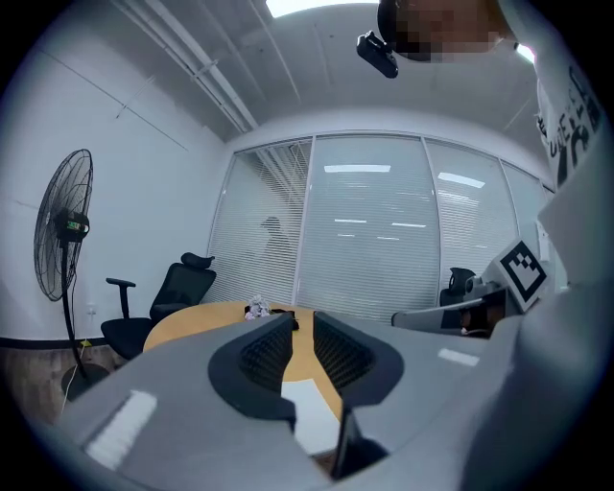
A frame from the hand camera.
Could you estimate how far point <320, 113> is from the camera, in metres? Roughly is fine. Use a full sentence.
The camera sees point <320, 113> at a depth of 1.42 metres.
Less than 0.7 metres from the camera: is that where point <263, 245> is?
No.
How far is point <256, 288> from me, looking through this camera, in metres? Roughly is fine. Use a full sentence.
The camera sees point <256, 288> at a depth of 1.21 metres.
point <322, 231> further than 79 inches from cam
No.
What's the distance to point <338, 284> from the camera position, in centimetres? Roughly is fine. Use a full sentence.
In this image, the depth of point <338, 284> is roughly 104 centimetres.
